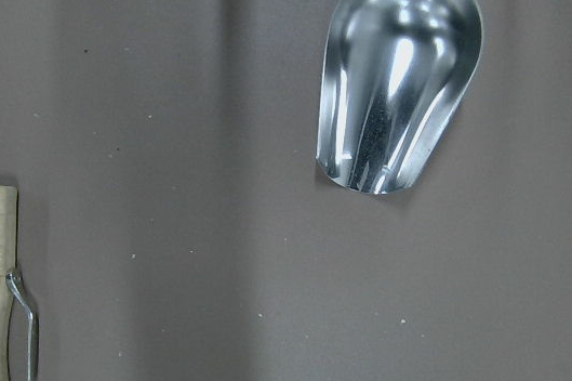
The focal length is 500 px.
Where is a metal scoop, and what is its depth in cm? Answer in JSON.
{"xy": [402, 51], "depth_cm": 32.8}
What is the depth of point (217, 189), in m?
0.365
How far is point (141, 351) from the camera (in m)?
0.371
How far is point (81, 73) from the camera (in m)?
0.369
